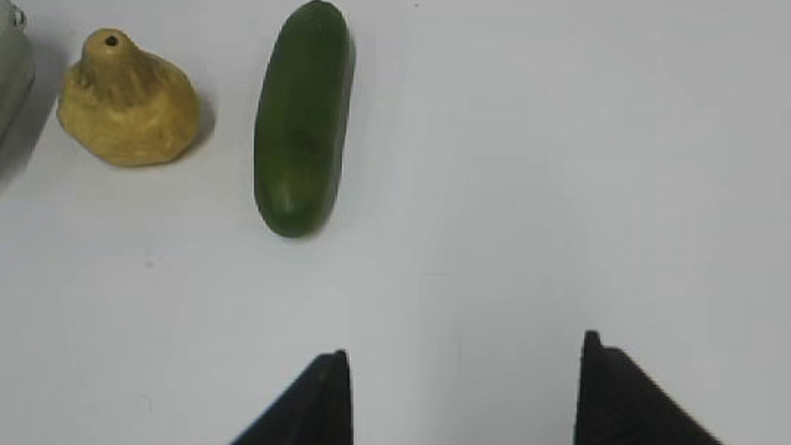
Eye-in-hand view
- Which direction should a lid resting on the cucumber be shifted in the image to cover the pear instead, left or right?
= left
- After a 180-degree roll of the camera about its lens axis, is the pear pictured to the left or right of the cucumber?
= right
